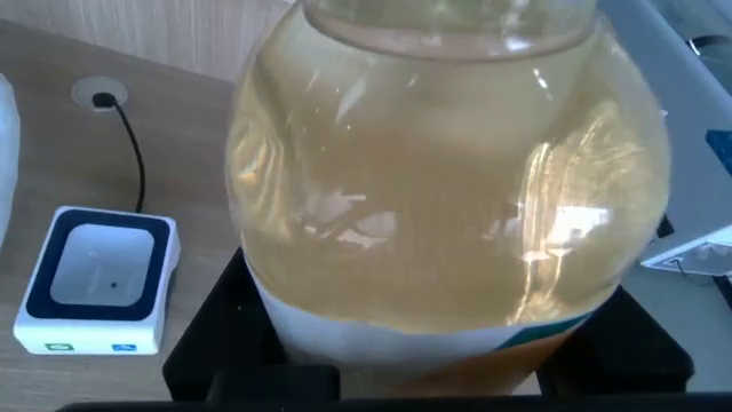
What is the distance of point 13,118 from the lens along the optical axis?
32.6 cm

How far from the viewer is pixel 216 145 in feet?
1.51

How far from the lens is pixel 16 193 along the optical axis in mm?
355

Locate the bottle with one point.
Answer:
(445, 172)
